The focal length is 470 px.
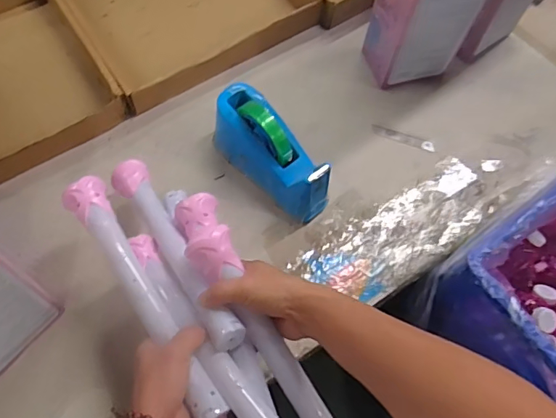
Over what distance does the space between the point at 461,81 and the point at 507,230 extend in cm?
33.9

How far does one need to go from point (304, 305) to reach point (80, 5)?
27.63 inches

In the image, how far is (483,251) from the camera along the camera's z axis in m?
0.592

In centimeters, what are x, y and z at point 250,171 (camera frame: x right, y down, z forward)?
(-4.2, -5.6, 68.4)

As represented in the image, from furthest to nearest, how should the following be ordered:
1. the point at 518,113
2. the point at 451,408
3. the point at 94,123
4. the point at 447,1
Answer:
the point at 518,113 > the point at 94,123 > the point at 447,1 > the point at 451,408

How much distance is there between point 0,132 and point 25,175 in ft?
0.438

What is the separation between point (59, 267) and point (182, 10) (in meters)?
0.523

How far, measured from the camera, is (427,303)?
0.690 m

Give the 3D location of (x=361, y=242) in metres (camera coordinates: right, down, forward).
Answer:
(0.116, 0.046, 0.687)

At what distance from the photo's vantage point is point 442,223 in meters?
0.701

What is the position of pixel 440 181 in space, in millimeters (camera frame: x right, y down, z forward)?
(243, -43, 738)

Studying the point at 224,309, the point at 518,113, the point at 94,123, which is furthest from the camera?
the point at 518,113

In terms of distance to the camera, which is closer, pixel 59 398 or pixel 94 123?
pixel 59 398

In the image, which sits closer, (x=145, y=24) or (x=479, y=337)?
(x=479, y=337)

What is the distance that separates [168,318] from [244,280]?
0.301ft

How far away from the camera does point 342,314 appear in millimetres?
428

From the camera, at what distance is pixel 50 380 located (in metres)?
0.569

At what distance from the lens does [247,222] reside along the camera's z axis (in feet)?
2.241

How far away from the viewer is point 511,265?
0.752 meters

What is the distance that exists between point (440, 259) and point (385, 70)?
309mm

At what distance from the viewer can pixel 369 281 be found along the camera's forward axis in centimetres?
66.2

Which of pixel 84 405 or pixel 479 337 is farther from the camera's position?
pixel 479 337

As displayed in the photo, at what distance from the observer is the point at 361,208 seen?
2.330 feet
